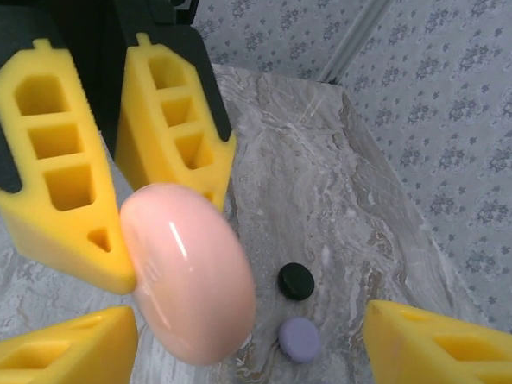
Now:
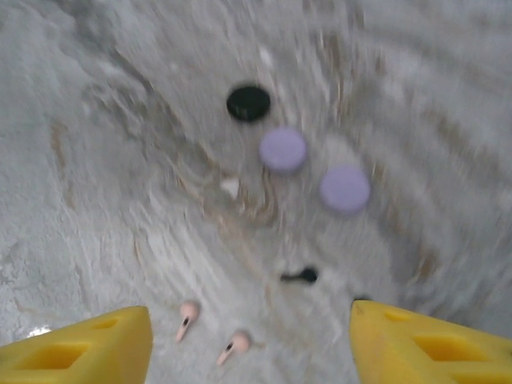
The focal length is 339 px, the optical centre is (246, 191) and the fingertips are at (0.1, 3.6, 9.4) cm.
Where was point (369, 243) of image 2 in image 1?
out of view
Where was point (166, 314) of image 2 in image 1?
out of view
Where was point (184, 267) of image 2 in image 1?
[166, 379]
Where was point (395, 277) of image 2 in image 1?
out of view
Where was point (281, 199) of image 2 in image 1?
[273, 378]
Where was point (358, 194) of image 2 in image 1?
out of view
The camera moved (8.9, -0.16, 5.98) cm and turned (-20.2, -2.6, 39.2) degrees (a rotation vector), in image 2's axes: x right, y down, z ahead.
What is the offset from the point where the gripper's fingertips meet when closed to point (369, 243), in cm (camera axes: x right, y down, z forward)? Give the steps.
Match in image 1: out of view, so can't triangulate
Estimated depth ≈ 31.9 cm
Right of the camera ≈ 11.7 cm
Down from the camera ≈ 5.0 cm
Offset = (right, down, depth) − fingertips = (11.7, 5.0, 31.9) − (0.1, 3.6, 9.4) = (11.6, 1.4, 22.5) cm
Between the fingers? no
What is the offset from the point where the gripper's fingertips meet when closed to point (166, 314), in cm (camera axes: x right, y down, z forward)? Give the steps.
Match in image 1: out of view, so can't triangulate
Estimated depth ≈ 30.1 cm
Right of the camera ≈ -7.2 cm
Down from the camera ≈ 11.1 cm
Offset = (right, down, depth) − fingertips = (-7.2, 11.1, 30.1) − (0.1, 3.6, 9.4) = (-7.3, 7.5, 20.7) cm
Between the fingers? no
